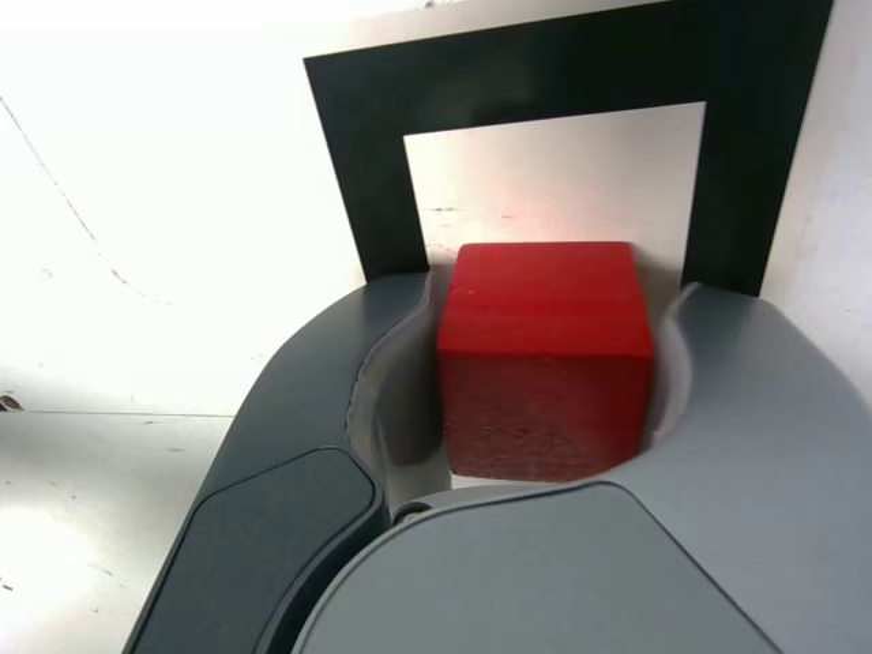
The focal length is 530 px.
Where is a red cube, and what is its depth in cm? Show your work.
Location: (547, 353)
Opposite edges: (439, 361), (653, 361)
Size in pixels = 653 - 439 = 214 px
Real size ~ 4.0 cm
Distance from the camera = focal length * real size / size in pixels = 530 * 4.0 / 214 = 9.9 cm
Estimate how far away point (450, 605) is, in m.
0.052
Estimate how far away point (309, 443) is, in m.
0.077
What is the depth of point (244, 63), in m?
0.113
